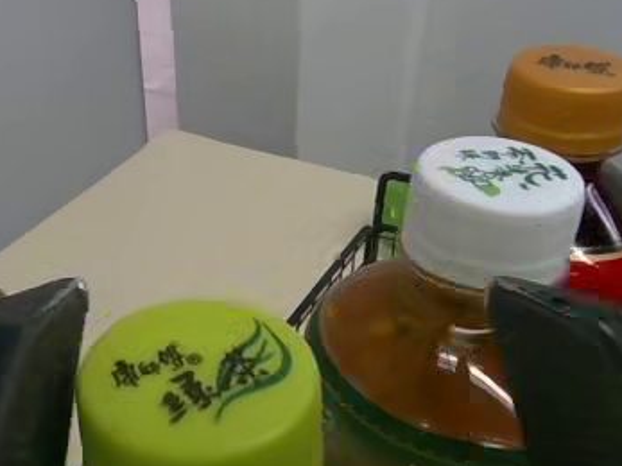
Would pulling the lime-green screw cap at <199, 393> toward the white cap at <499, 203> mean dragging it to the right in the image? Yes
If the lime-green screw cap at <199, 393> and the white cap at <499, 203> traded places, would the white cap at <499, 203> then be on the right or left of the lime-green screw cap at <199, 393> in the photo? Left
